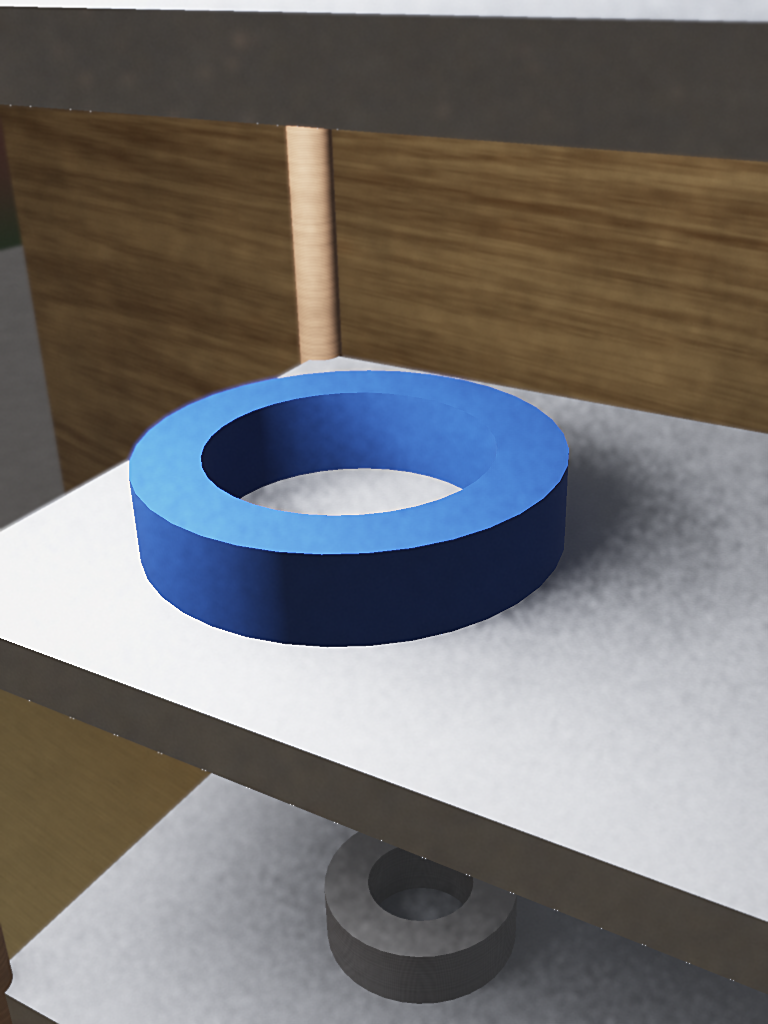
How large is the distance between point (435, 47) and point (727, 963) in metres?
0.15

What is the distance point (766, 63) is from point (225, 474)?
0.21 metres

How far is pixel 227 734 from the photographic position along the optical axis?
24.5 cm

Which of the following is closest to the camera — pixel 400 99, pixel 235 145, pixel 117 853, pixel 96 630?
pixel 400 99

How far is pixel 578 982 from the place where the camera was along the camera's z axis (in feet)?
1.14

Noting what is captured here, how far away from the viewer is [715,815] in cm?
21.4

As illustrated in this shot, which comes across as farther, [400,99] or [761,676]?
[761,676]

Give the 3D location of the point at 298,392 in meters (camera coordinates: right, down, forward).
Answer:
(-0.025, -0.034, 0.340)

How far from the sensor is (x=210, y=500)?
280 millimetres

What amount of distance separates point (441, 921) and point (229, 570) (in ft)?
0.47

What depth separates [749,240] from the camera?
771 millimetres

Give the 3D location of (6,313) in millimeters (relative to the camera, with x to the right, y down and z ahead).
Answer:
(-1352, -711, 4238)

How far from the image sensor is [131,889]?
0.39m

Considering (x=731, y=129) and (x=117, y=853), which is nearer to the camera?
(x=731, y=129)

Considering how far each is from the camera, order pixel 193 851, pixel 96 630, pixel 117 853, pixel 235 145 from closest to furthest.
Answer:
pixel 96 630, pixel 193 851, pixel 117 853, pixel 235 145

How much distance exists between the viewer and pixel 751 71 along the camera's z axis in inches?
5.54

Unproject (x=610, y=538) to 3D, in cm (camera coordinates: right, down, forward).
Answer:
(5.9, 0.7, 30.7)

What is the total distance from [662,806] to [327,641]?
0.08 meters

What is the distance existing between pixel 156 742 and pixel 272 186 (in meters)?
0.86

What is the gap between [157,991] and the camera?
34.9 cm

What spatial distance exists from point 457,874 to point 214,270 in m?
0.87

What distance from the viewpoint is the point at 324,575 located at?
0.26 metres

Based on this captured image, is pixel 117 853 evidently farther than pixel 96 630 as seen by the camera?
Yes
